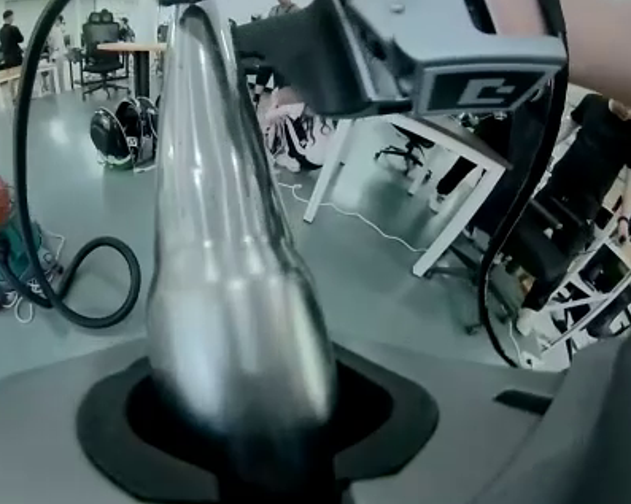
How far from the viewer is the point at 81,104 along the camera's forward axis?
5.326ft

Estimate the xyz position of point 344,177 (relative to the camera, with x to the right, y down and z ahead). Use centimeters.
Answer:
(25.7, -62.4, 200.2)

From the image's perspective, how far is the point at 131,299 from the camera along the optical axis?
666 millimetres

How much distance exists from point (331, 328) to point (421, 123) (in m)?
0.94

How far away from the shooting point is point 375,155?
2659mm

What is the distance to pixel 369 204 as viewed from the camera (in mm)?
1804

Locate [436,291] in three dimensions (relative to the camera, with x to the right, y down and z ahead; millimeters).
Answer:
(686, 233, 1370)

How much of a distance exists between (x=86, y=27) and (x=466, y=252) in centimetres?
459.7

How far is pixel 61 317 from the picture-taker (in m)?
0.56

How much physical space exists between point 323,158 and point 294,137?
0.26 m

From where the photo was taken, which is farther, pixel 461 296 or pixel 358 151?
pixel 358 151

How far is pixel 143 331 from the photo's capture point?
0.69 metres

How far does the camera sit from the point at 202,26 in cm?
8.4

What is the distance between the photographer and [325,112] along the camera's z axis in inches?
5.34

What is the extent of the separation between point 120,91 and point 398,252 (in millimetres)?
3892

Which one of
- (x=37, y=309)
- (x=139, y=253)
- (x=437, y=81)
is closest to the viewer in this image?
(x=437, y=81)

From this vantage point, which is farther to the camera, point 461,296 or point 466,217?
point 461,296

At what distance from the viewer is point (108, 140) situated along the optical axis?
94.4 centimetres

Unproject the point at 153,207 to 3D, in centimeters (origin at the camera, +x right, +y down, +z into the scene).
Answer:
(-85.8, -22.1, 107.1)

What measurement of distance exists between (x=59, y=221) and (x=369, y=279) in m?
1.62

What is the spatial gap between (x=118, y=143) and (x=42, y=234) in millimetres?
685

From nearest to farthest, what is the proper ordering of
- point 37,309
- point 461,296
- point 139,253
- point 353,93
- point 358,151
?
1. point 353,93
2. point 37,309
3. point 139,253
4. point 461,296
5. point 358,151
